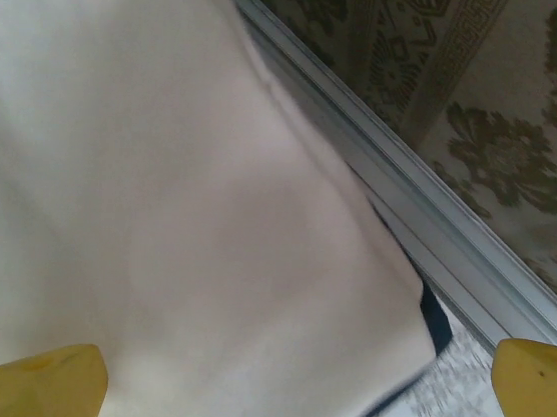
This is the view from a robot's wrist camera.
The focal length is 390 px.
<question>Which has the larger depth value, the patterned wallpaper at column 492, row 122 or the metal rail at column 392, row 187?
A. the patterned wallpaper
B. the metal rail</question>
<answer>B.</answer>
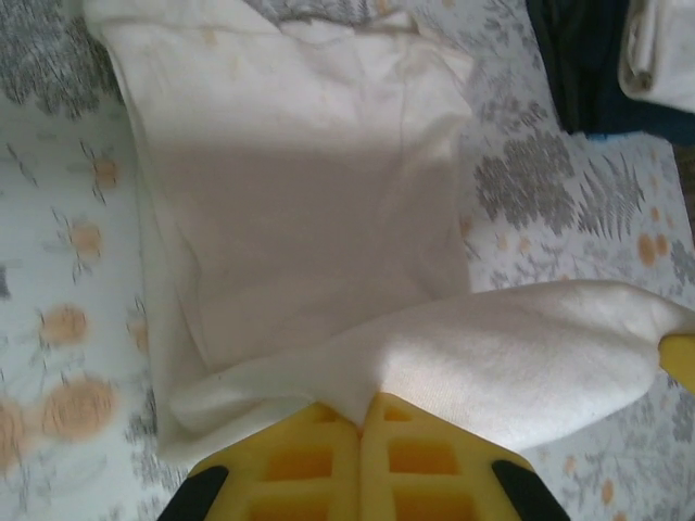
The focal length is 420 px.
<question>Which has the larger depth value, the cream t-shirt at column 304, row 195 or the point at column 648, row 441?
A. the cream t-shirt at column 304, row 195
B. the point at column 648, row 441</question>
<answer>B.</answer>
